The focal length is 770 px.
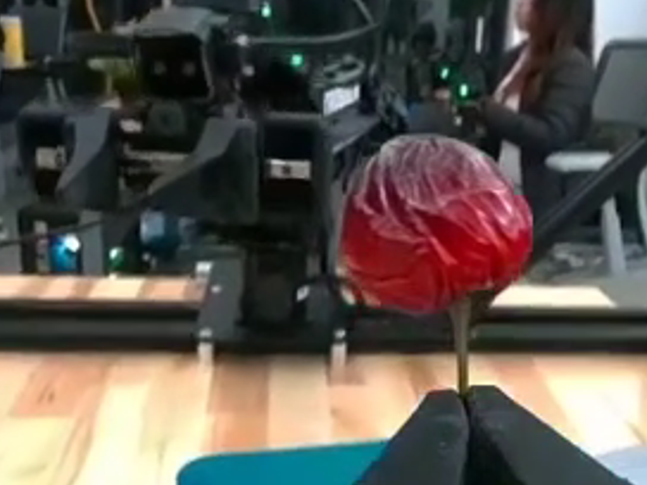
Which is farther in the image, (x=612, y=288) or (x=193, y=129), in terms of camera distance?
(x=612, y=288)

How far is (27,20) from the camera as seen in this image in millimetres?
3580

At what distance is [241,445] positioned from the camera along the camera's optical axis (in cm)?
50.6

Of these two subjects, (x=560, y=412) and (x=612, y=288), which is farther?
(x=612, y=288)

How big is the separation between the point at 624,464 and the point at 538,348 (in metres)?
0.187

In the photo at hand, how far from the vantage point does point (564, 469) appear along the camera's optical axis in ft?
0.246

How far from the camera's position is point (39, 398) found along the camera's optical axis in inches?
22.08

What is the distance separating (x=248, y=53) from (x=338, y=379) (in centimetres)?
26.8

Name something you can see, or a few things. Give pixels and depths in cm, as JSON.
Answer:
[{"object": "round red fruit", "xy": [434, 227], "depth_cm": 10.2}]

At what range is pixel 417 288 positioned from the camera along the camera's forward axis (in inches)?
4.06

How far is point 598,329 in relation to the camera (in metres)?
0.695

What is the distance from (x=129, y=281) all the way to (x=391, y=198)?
2.327 ft

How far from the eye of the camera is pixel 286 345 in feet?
2.103

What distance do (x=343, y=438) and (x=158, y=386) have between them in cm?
15.5

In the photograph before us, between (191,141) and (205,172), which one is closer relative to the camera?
(205,172)

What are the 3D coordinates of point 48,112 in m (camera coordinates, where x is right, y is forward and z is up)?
(-0.156, 0.460, 0.074)

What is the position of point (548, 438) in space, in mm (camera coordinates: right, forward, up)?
(25, 84, -22)

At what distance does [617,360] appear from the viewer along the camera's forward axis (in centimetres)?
66.2
